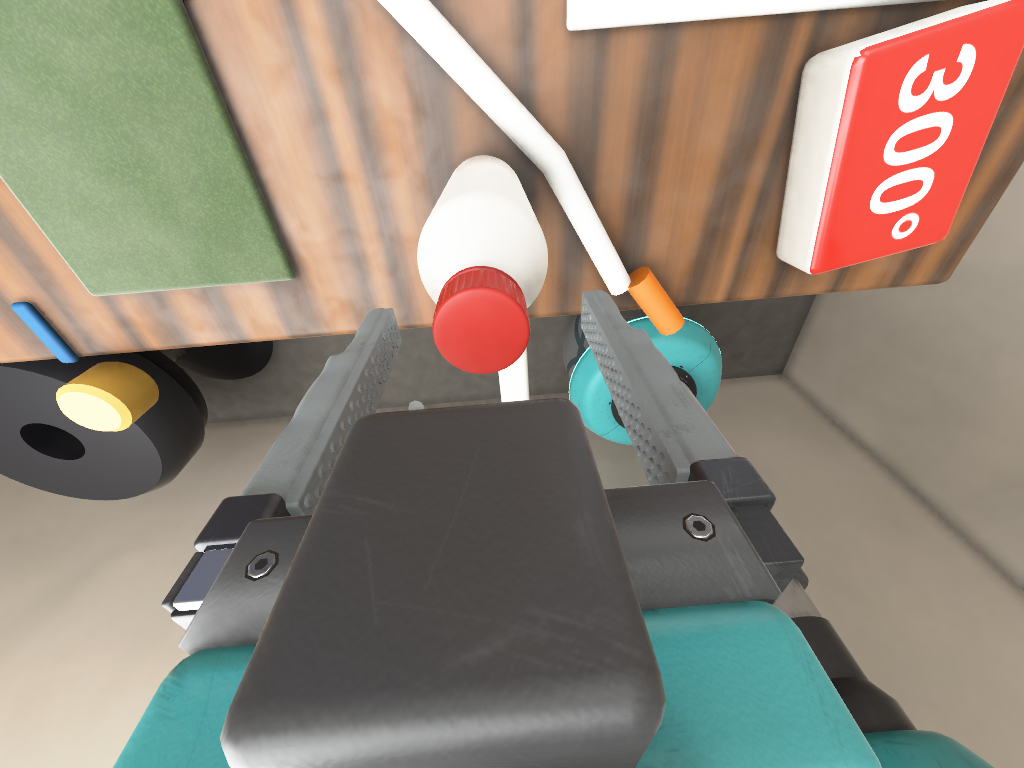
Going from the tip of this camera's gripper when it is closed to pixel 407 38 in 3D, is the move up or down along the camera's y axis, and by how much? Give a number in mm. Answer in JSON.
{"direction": "up", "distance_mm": 187}

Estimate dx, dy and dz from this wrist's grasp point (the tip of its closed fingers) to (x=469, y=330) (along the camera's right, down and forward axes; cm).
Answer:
(-0.3, 1.3, -5.3)

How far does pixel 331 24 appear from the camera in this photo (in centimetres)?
23.1

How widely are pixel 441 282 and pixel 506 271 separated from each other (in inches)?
1.00

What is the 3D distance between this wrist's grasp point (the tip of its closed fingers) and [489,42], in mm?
201

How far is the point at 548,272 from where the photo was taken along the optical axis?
12.96 inches

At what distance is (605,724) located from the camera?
0.025m

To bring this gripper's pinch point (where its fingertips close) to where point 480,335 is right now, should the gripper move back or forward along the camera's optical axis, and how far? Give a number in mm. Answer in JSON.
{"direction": "back", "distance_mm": 52}

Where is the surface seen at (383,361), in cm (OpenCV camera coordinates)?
(-4.9, -0.9, 14.2)

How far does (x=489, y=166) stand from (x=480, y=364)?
0.155 m

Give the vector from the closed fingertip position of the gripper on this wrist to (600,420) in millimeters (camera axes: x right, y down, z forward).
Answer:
(222, 117, 735)

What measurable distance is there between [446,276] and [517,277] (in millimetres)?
26

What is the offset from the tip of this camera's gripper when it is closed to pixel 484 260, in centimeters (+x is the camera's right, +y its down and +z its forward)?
(0.0, -1.3, -3.5)

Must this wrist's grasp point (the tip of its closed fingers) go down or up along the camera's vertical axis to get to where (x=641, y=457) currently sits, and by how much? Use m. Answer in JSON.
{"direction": "down", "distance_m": 0.049}

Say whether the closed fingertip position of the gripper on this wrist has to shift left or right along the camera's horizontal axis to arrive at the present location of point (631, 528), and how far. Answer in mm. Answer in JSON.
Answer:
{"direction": "right", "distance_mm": 28}

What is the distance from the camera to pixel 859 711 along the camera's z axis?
0.371 meters

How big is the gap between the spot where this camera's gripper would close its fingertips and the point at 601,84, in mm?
207

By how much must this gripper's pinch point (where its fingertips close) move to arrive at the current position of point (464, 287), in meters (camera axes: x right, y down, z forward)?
(-0.004, 0.002, -0.059)

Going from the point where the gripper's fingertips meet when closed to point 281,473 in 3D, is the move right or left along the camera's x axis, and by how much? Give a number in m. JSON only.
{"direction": "left", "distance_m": 0.043}

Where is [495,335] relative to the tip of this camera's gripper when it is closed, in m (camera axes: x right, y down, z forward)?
(0.005, 0.015, -0.051)
